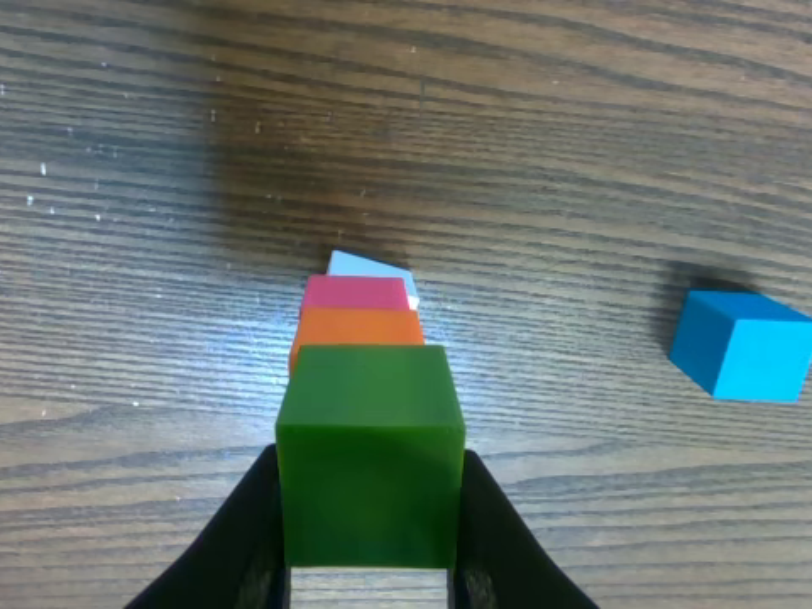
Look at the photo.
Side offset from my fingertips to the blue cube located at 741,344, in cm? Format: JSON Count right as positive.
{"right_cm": 10.8}
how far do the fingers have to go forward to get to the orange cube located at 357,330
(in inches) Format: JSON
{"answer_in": 0.9}
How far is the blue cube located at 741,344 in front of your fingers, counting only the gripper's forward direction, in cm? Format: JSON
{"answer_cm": 6.4}
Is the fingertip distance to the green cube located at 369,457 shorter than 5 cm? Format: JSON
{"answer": true}
